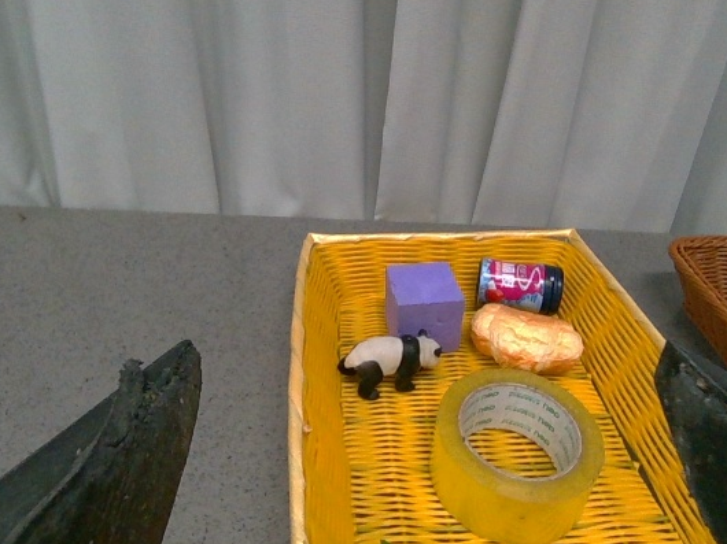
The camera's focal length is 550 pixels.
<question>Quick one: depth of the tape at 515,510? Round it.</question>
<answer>33 cm</answer>
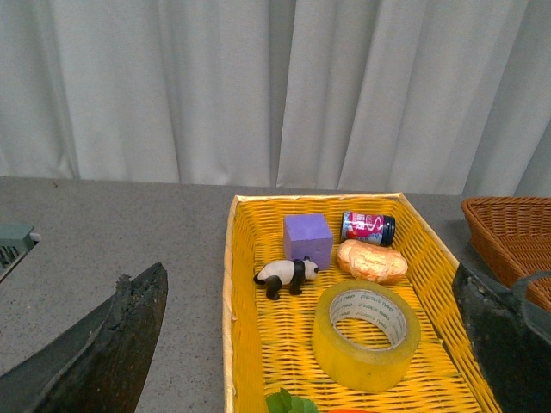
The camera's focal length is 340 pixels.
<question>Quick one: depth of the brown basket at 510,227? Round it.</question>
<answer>59 cm</answer>
